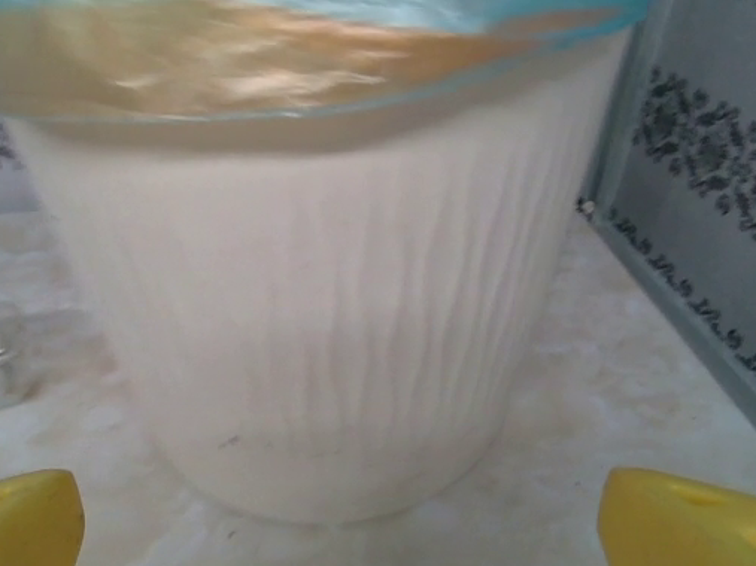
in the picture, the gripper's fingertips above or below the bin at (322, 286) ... below
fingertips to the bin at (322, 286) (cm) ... 8.4
